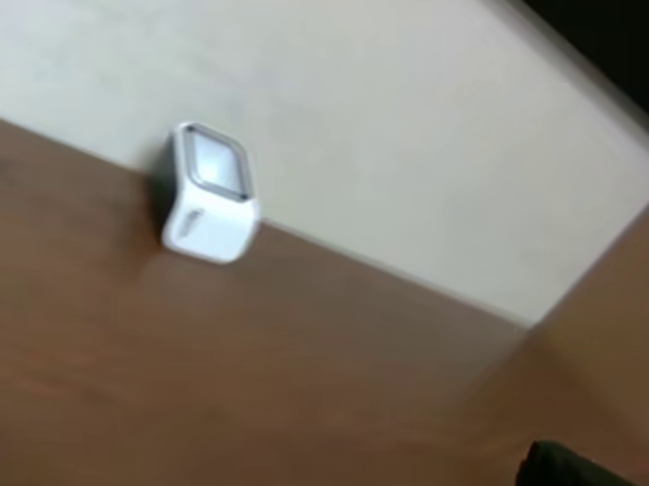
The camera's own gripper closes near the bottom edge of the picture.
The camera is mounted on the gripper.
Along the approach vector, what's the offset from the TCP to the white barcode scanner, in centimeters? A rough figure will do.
42 centimeters

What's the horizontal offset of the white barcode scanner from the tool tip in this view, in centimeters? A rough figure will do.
4 centimeters left

